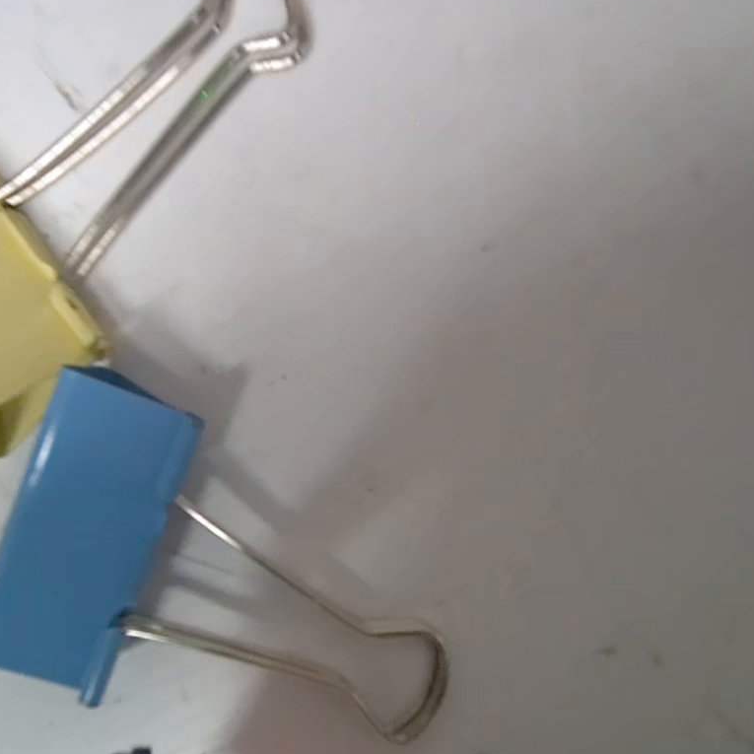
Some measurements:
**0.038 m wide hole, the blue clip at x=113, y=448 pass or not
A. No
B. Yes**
B. Yes

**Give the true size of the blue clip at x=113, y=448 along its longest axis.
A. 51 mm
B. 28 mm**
A. 51 mm

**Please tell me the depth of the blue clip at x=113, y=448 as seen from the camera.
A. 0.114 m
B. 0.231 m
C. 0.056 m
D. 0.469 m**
A. 0.114 m

